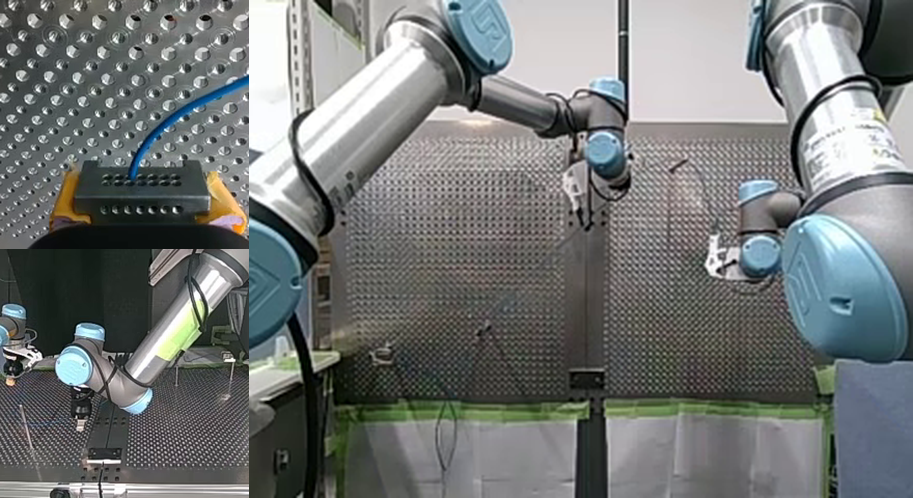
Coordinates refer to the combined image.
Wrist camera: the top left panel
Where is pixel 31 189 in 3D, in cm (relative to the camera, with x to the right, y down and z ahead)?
(-8.6, 6.0, 34.5)

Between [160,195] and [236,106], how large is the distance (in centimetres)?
15.0

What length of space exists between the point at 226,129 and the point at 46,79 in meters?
0.129

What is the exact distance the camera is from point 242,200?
304 millimetres

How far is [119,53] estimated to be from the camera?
0.756ft

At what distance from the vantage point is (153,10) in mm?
208

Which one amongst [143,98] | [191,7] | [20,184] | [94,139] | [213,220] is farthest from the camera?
[20,184]

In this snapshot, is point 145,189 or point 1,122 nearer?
point 145,189

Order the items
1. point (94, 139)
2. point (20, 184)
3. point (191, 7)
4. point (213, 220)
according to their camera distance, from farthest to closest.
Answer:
point (20, 184)
point (94, 139)
point (191, 7)
point (213, 220)

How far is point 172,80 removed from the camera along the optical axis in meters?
0.239

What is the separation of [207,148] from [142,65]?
0.083 metres

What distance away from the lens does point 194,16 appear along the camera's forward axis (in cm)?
20.6

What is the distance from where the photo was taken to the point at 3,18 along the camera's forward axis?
230 mm

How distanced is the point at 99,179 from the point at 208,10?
0.127 metres

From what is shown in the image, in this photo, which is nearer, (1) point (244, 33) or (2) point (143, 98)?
(1) point (244, 33)

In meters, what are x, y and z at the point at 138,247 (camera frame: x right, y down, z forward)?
(0.003, 0.026, 0.078)

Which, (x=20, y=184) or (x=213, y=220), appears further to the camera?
(x=20, y=184)

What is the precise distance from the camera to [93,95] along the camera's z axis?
0.842 ft

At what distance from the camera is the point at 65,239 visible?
0.263 feet

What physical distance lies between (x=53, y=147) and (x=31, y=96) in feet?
0.163

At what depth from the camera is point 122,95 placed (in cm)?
25.2

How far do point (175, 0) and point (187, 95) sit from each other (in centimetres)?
6.5

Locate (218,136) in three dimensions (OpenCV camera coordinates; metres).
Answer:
(0.067, 0.008, 0.260)
